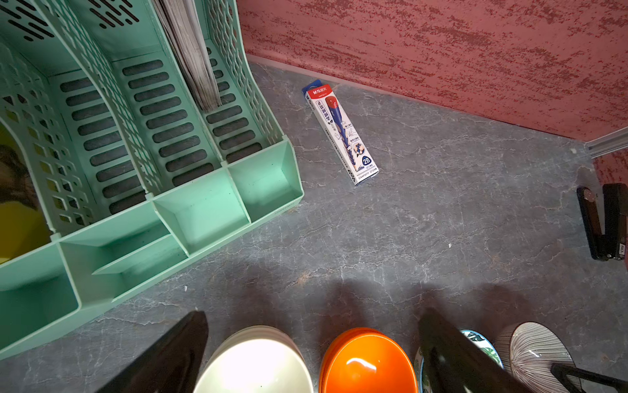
1. Based on the wrist camera, what up or down move of the end effector aligns it with the round orange bowl at (367, 364)?
Options: 218 mm up | 218 mm down
218 mm down
2. Approach-axis distance from fingertips to the mint-green plastic file rack at (116, 199), please.
Options: 429 mm | 42 mm | 197 mm | 91 mm
197 mm
3. How far is the round orange bowl at (367, 364) beyond where the jaws currently end, along the gripper axis?
Options: 180 mm | 96 mm
96 mm
4. Quick one: lateral offset from the jaws to the round orange bowl at (367, 364)?
Options: 70 mm to the left | 70 mm to the right
70 mm to the right
